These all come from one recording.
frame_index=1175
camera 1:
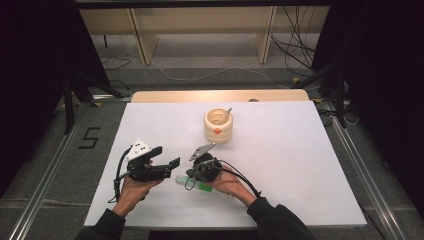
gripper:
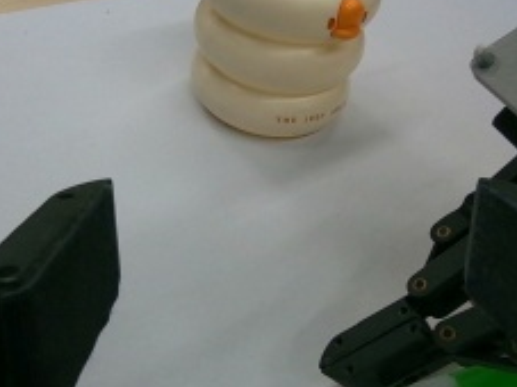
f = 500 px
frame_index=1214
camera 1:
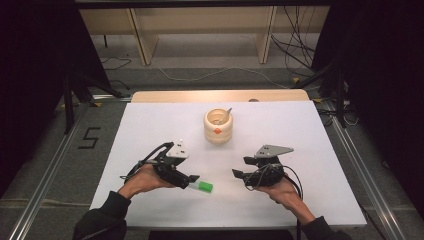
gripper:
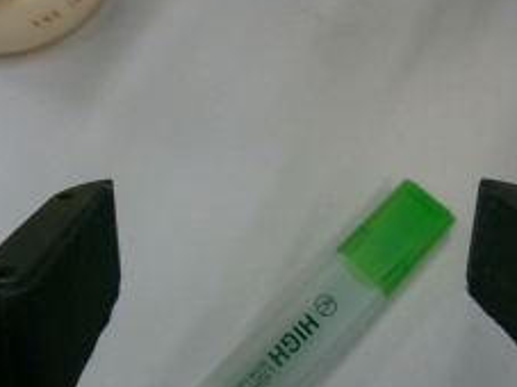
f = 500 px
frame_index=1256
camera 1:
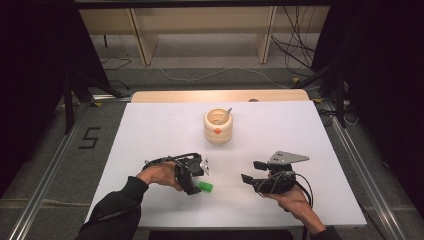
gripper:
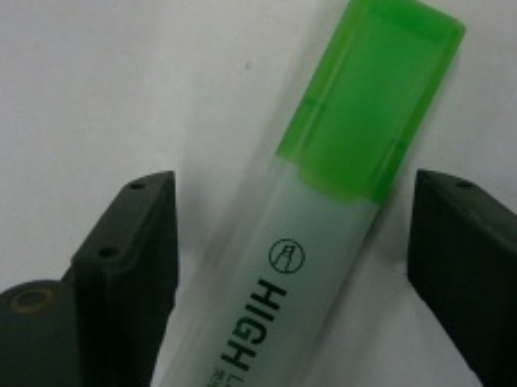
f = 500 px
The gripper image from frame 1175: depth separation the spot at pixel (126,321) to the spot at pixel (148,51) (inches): 6
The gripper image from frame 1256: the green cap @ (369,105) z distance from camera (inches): 4
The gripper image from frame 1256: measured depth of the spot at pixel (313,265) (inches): 4
